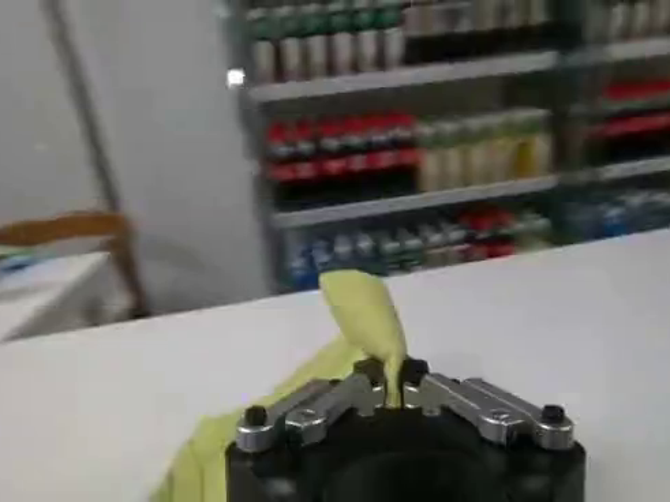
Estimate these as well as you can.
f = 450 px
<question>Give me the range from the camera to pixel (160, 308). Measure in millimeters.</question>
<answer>2007</answer>
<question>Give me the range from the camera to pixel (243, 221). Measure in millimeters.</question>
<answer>1901</answer>
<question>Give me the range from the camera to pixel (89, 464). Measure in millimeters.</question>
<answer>377</answer>
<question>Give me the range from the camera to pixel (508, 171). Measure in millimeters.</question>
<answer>1381</answer>
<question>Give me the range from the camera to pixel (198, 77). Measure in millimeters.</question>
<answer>1723</answer>
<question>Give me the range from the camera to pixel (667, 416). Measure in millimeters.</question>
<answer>327</answer>
